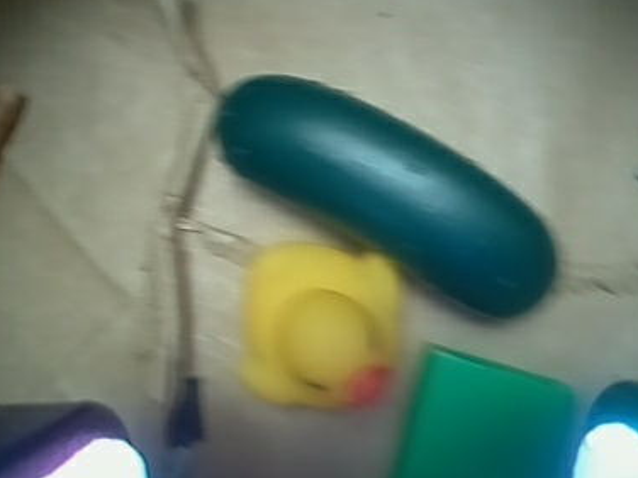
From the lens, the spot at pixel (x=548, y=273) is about 10.3 centimetres away.
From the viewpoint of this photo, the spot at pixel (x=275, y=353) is 10.4 centimetres away.
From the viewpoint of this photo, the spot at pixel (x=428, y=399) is 10.6 centimetres away.
